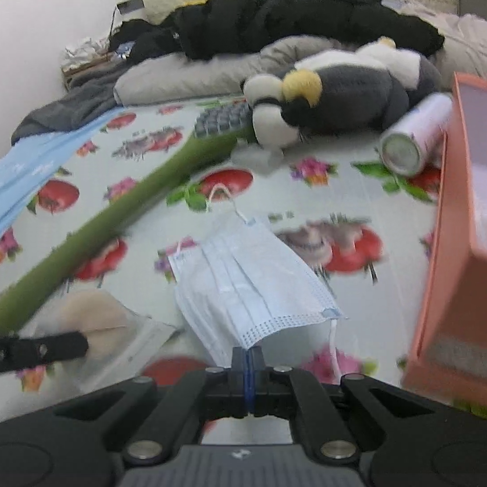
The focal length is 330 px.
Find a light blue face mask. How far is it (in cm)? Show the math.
Pixel: (243, 288)
Edge pixels: (192, 328), (299, 257)
Apparent span = sqrt((299 - 192)**2 + (328 - 257)**2) = 128 px
True span ~ 7.7 cm
Distance from the camera = focal length * true span / apparent span = 330 * 7.7 / 128 = 19.9 cm
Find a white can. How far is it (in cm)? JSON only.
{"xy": [406, 147], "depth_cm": 31.5}
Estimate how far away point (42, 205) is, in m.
0.39
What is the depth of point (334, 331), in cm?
22.9
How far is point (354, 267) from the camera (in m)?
0.27
